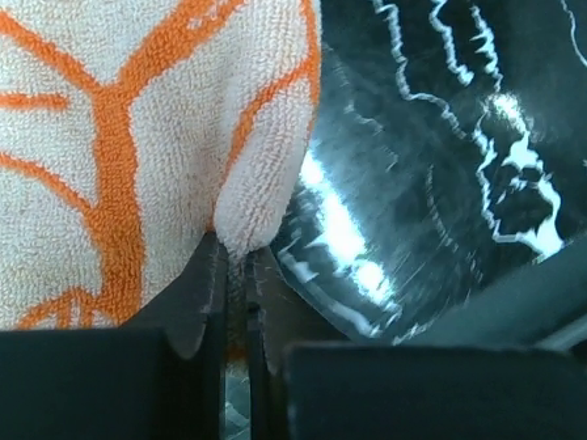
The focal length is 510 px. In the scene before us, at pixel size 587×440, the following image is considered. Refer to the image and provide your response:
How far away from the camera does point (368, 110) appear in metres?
0.158

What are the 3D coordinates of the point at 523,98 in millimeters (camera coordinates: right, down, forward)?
(71, -38, 164)

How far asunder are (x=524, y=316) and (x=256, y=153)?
0.112 metres

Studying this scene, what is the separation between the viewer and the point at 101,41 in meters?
0.125

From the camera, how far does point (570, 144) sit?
0.169 m

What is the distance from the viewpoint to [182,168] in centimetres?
13.7

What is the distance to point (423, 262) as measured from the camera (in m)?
0.172

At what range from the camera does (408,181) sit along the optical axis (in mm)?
165

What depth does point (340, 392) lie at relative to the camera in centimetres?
4.2

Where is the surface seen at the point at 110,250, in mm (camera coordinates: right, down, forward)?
(-51, 9, 140)

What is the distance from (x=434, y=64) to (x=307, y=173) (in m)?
0.051

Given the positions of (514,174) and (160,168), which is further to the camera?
(514,174)

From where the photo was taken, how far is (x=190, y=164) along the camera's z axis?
0.450ft

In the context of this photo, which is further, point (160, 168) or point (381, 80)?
point (381, 80)

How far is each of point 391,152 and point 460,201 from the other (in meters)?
0.028

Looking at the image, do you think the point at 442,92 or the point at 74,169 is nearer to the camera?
the point at 74,169

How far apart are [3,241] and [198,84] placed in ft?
0.223

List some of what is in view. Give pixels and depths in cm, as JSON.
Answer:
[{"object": "orange towel", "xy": [21, 105], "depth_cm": 12.4}]
